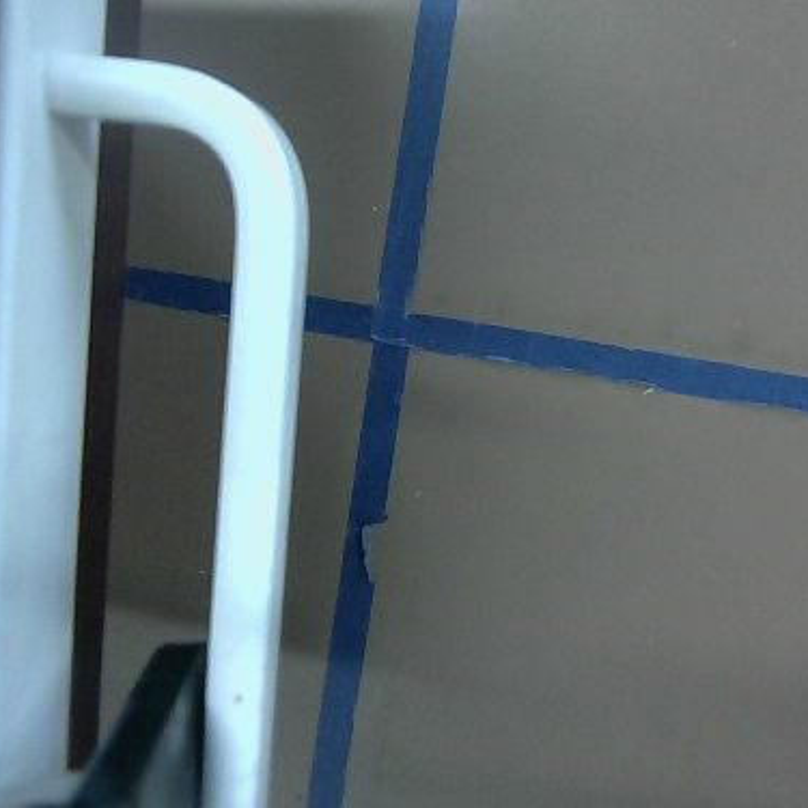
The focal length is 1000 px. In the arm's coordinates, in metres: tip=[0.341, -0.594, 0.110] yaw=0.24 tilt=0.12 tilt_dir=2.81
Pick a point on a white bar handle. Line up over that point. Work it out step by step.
White bar handle: at (54, 80)
Going straight down, the gripper lands at: (531, 496)
Offset right in the picture ≈ -0.058 m
Offset up in the picture ≈ 0.088 m
Picture right, in the arm's axes = (cos(yaw), sin(yaw)) = (cos(0.24), sin(0.24)) = (0.971, 0.238)
Picture up, in the arm's axes = (-sin(yaw), cos(yaw)) = (-0.238, 0.971)
Move = offset right × picture right + offset up × picture up = -0.058 × (0.971, 0.238) + 0.088 × (-0.238, 0.971) = (-0.077, 0.072) m
Goal = tip + move = (0.341, -0.594) + (-0.077, 0.072) = (0.264, -0.522) m
Distance to move = √((-0.077)² + 0.072²) = 0.105 m
Lined up before moving (within 0.02 m)? 0.105 ≥ 0.02, so no
